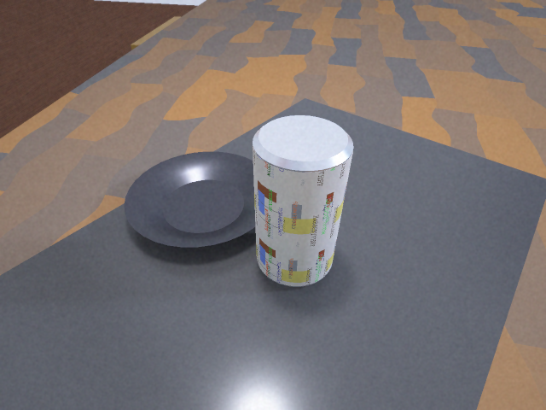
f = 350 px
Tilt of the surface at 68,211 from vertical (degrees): 90°
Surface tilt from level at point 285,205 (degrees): 90°
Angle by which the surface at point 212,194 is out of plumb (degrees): 90°
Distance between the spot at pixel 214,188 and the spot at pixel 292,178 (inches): 7 inches
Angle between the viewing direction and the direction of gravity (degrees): 49°
